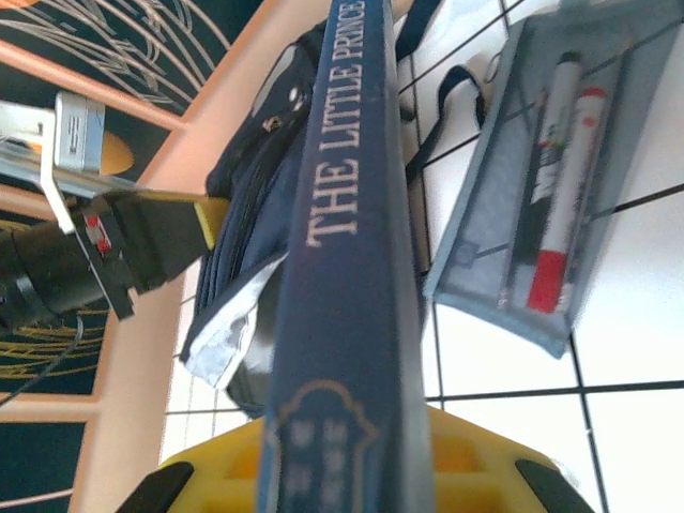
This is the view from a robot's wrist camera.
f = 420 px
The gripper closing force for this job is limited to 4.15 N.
Q1. Figure out whether the spot at [140, 69] or the grey pencil case at [545, 181] is nearer the camera.
A1. the grey pencil case at [545, 181]

Q2. For the spot at [514, 220] and the spot at [121, 163], which is farther from the camera?
A2. the spot at [121, 163]

Q3. Quick one: how much further out is the spot at [112, 481] than the spot at [578, 99]?
A3. 43.5cm

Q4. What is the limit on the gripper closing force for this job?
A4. The gripper closing force is limited to 4.15 N.

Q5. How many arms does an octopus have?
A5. An octopus has eight arms.

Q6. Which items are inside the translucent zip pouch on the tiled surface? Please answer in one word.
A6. Markers

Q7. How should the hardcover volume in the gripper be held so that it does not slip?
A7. Firmly, by both covers

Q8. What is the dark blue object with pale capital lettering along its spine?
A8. A book

Q9. How far is the spot at [120, 201] from where the picture was taken?
A9. 26.2cm

